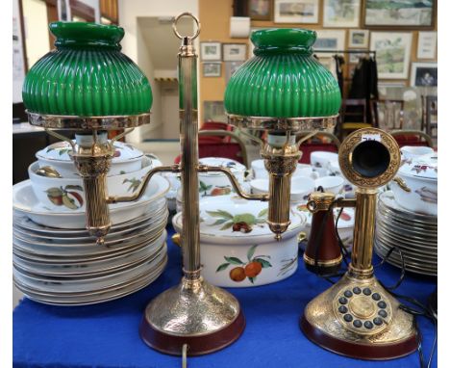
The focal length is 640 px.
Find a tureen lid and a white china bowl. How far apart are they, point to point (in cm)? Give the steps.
Tureen lid: at (238, 221), depth ~ 114.9 cm
White china bowl: at (78, 216), depth ~ 107.5 cm
Offset across the image ~ 27.3 cm
Depth offset = 114.9 - 107.5 = 7.4 cm
Straight-line distance = sqrt(offset across the image**2 + depth offset**2) = sqrt(27.3**2 + 7.4**2) = 28.3 cm
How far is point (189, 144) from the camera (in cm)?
98.1
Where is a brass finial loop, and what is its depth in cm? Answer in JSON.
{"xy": [178, 18], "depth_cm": 95.0}
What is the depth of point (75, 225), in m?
1.08
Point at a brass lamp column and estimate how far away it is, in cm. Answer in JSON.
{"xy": [194, 296], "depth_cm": 103.1}
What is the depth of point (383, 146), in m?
0.99
